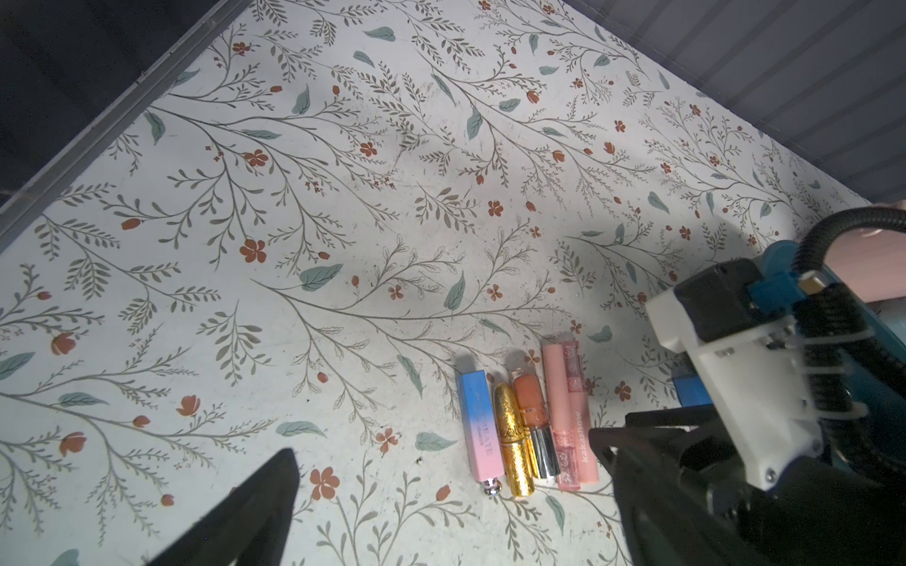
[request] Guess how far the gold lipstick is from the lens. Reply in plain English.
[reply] It's roughly 24 centimetres from the lens.
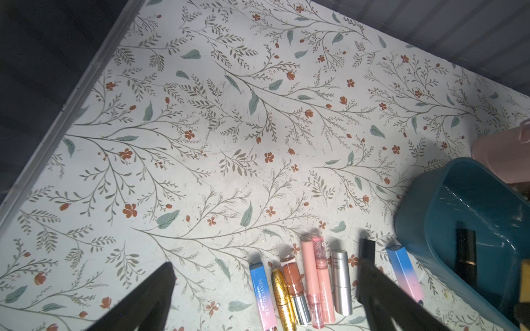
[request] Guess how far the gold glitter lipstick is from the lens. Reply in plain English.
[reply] It's roughly 24 centimetres from the lens.
